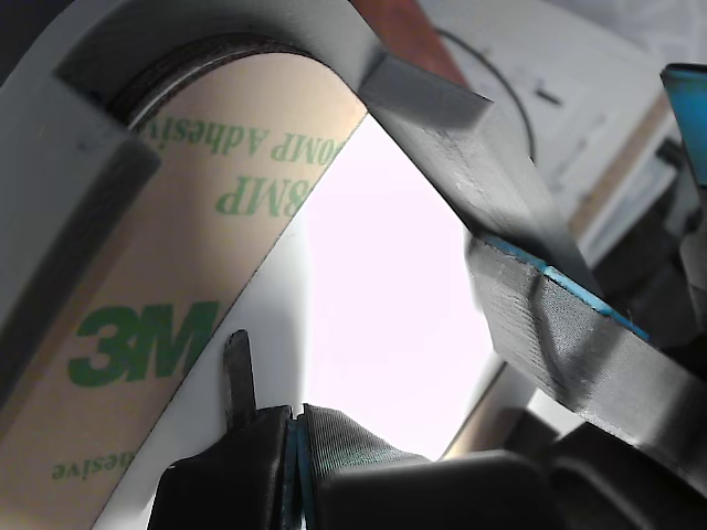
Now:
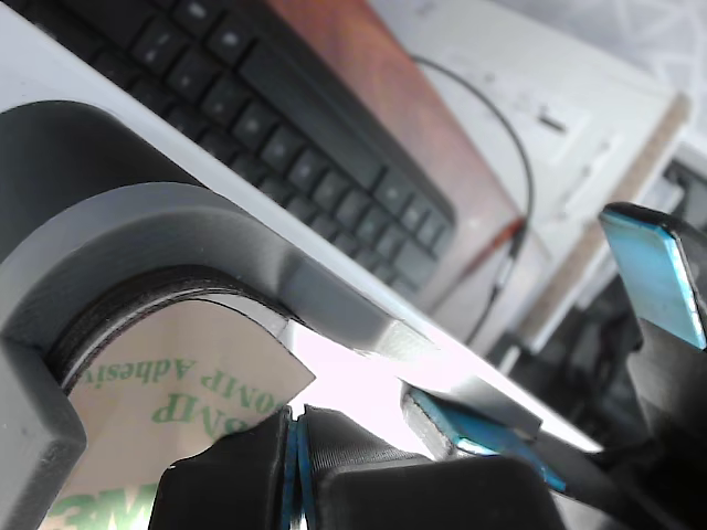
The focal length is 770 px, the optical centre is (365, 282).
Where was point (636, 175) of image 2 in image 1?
[633, 149]
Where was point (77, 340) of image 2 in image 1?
[144, 89]
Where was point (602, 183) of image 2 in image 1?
[599, 157]
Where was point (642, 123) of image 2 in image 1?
[638, 99]
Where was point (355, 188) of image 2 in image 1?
hidden
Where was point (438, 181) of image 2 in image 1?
hidden
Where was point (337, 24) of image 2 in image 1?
out of view
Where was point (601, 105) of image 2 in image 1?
[598, 80]
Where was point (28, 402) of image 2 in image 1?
[89, 119]
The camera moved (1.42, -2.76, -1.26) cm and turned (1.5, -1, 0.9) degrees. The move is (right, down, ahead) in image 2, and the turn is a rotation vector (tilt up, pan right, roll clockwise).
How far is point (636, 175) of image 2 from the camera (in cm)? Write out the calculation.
Same point in image 1: (633, 149)
Lens distortion: too large to triangulate
Estimated depth ≈ 177.2 cm
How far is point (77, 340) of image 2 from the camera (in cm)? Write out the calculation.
Same point in image 1: (144, 89)
Lens distortion: too large to triangulate
Estimated depth ≈ 9.6 cm
